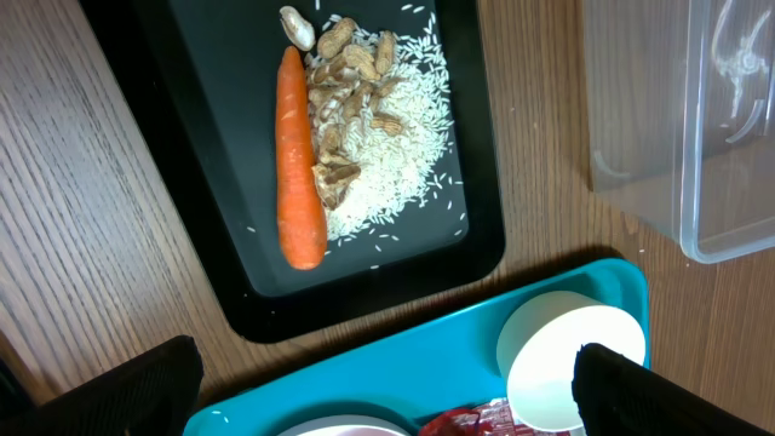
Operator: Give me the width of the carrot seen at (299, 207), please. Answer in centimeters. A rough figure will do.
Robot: approximately 2 centimeters
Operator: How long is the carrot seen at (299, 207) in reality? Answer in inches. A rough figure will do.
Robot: approximately 5 inches
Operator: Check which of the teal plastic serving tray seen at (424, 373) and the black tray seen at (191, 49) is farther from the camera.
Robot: the teal plastic serving tray
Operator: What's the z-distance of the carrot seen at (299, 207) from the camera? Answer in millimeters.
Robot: approximately 242 millimeters
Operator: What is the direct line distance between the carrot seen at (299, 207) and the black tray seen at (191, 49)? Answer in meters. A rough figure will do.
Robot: approximately 0.11 meters
